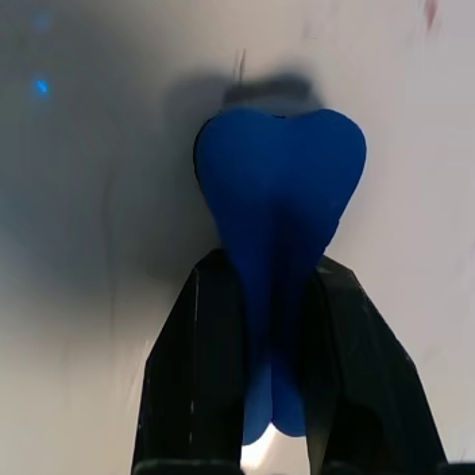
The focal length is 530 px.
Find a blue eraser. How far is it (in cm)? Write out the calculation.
Location: (280, 178)
Edge pixels: (280, 115), (280, 429)
Span in the image = 429 - 115 = 314 px
Actual span ≈ 6.4 cm
Depth = focal length · actual span / span in the image = 530 · 6.4 / 314 = 10.8 cm
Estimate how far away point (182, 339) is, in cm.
8.8
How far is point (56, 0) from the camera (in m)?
0.095
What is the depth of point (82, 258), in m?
0.110
